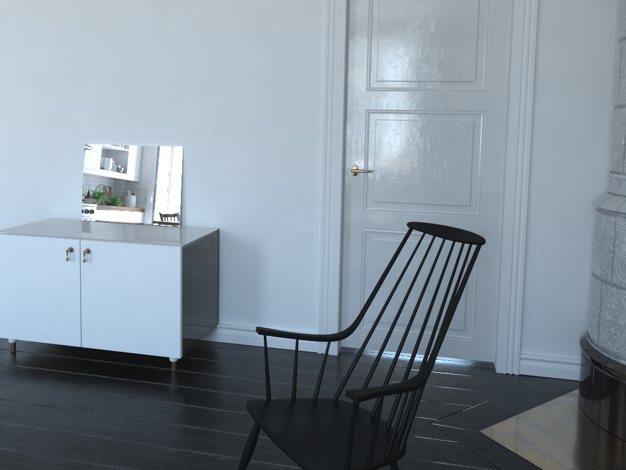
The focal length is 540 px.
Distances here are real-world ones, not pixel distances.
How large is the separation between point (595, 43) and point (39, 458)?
10.8 feet

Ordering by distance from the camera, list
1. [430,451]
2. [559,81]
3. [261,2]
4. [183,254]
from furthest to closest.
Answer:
1. [183,254]
2. [261,2]
3. [559,81]
4. [430,451]

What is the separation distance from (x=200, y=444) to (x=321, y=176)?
1.57 m

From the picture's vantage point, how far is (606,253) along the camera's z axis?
2.57 metres

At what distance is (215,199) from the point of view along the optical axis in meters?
3.41

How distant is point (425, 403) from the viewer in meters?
2.85

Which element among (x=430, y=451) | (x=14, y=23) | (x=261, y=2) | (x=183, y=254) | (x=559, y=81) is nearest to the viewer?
(x=430, y=451)

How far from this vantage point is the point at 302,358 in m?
3.34

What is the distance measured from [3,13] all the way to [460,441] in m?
3.75

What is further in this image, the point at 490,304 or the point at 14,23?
the point at 14,23

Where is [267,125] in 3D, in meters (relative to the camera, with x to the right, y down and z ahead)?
(-0.28, -0.67, 3.25)

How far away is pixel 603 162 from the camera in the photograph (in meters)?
2.91

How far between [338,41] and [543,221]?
1.54m

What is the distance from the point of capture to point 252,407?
6.49 feet

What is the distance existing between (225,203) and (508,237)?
5.55 ft

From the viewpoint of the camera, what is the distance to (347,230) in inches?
131

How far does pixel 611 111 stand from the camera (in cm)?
285

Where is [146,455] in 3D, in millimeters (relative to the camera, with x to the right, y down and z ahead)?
(-694, 911, 2382)

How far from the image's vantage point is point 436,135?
3.11 metres

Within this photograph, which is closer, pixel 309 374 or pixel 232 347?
pixel 309 374

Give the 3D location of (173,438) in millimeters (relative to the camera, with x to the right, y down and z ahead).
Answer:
(-615, 888, 2504)

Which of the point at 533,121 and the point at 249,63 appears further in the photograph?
the point at 249,63

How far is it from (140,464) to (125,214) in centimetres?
167
